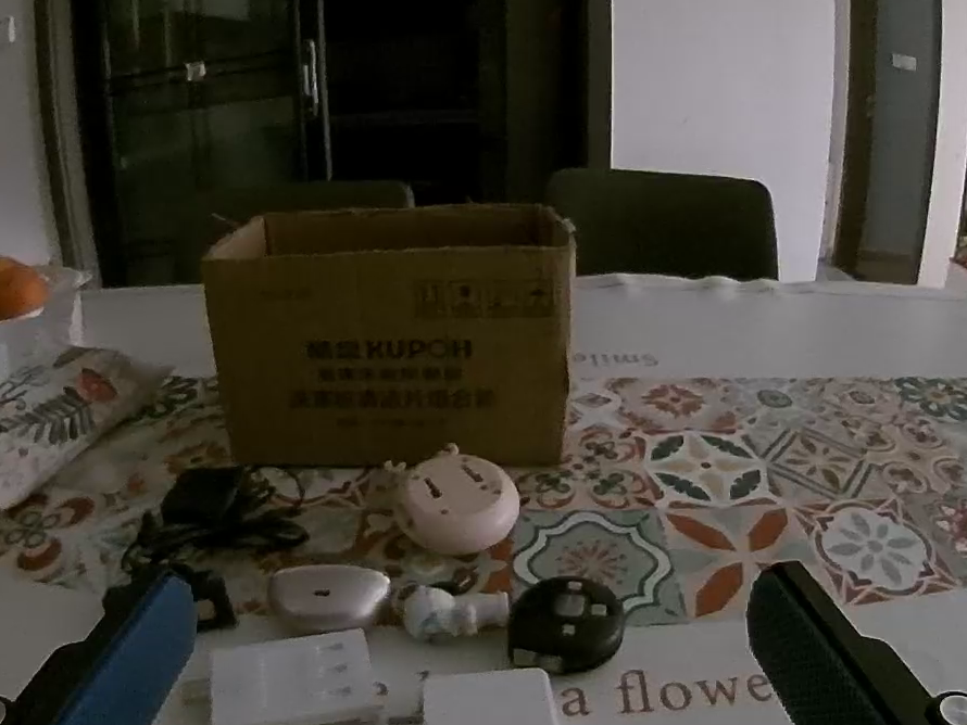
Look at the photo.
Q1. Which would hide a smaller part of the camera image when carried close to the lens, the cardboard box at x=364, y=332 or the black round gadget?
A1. The black round gadget.

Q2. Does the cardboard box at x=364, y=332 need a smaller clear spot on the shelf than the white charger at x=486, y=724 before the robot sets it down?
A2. No.

